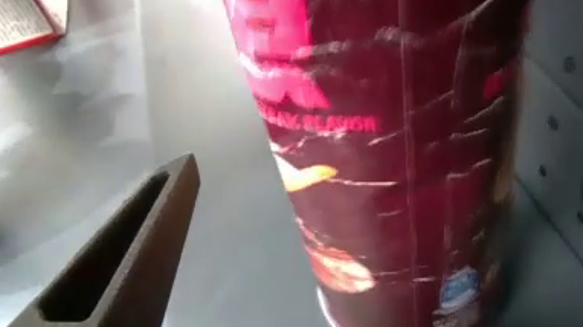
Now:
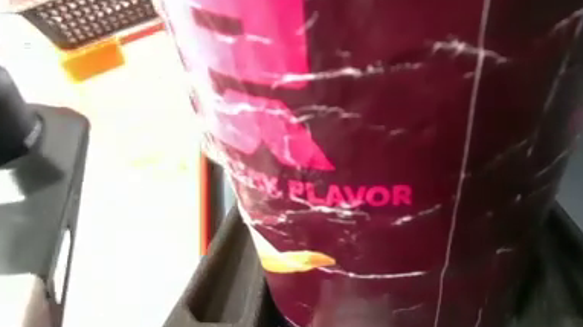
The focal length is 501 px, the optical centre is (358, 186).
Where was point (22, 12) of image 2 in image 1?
out of view
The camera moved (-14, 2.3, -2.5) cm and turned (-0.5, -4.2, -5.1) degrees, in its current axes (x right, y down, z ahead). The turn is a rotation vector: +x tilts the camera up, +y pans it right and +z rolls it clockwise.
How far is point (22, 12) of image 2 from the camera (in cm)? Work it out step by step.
In image 1: out of view, so can't triangulate
Depth by eye ≈ 57.2 cm
